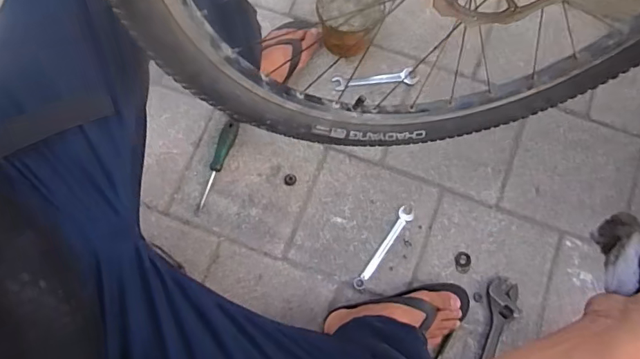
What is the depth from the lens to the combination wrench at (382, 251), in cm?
86.1
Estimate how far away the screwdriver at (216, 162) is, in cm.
88.4
